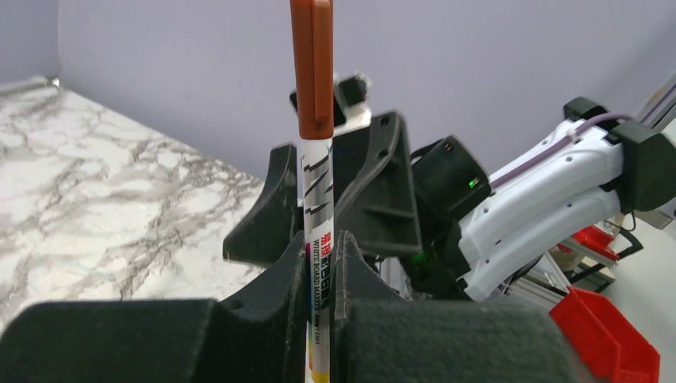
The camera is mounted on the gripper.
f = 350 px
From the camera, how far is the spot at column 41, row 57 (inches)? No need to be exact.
About 26 inches from the camera.
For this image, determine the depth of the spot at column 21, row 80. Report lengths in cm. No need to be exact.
Approximately 63 centimetres.
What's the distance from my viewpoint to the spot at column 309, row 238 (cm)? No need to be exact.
Around 11 centimetres.
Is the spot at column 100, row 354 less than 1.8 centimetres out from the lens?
No.
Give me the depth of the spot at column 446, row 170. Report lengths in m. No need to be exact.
0.30 metres or so.
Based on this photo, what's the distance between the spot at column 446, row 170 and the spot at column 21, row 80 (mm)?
781 millimetres
